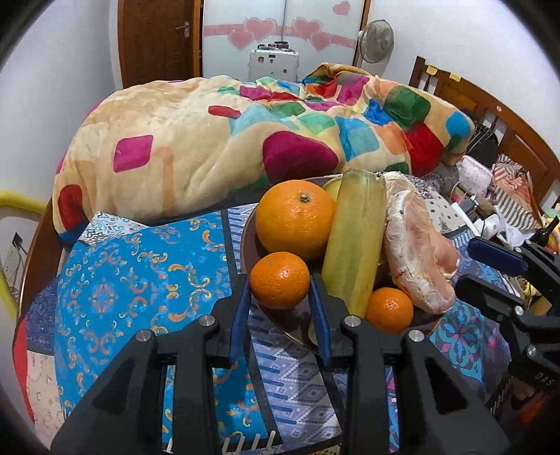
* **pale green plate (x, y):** No pale green plate in this image
* **the spot at pixel <117, 274> distance from viewpoint:** 15 centimeters
* **viewer distance to the spot at pixel <318, 125>:** 46 centimeters
* **farther of the small orange at pixel <279, 280> and the spot at pixel <171, 296>:** The spot at pixel <171, 296>
* **plate (x, y):** <250, 252>
